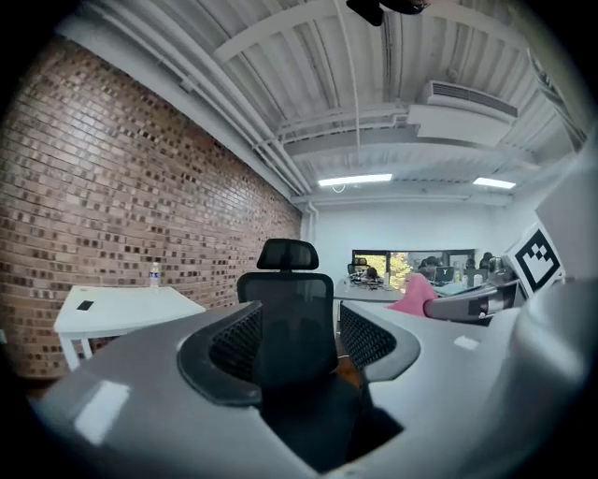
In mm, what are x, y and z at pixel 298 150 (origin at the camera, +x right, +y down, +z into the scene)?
(-19, -1352, 2044)

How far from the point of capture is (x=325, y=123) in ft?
5.509

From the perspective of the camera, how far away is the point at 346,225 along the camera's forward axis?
344.0cm

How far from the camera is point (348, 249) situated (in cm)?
337.8

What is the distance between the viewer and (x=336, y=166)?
8.764ft

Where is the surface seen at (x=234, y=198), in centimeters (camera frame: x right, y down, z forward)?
(-83.2, -46.4, 168.6)

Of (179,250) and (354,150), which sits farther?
(354,150)

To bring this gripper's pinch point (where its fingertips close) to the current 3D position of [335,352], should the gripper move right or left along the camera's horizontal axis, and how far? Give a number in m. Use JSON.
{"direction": "right", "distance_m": 0.179}

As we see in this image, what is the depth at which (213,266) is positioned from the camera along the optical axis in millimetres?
1382

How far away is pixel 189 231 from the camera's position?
1125 millimetres

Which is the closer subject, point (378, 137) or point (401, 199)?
point (378, 137)

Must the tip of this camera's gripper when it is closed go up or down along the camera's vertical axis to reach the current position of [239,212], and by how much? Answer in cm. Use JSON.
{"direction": "up", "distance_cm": 34.7}

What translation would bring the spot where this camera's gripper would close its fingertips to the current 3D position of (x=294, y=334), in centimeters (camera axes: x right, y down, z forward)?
(-3.1, 41.4, 46.8)

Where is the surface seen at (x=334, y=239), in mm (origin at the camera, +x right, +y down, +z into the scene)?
(872, 129, 3507)

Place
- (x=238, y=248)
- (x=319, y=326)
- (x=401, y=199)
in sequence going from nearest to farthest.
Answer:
(x=319, y=326) → (x=238, y=248) → (x=401, y=199)

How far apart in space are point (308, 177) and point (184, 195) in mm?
2653

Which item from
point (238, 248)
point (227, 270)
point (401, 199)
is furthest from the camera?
point (401, 199)

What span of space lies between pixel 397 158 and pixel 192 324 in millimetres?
3182

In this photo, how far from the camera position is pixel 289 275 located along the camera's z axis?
0.736 m

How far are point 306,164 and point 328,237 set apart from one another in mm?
1839

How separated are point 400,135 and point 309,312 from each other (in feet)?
7.737

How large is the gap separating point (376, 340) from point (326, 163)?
9.853 ft

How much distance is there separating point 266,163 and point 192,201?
1.521 m

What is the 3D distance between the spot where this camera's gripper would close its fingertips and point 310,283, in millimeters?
679

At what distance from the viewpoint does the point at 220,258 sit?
1471 millimetres

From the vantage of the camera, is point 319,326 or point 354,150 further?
point 354,150

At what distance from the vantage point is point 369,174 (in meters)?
1.963
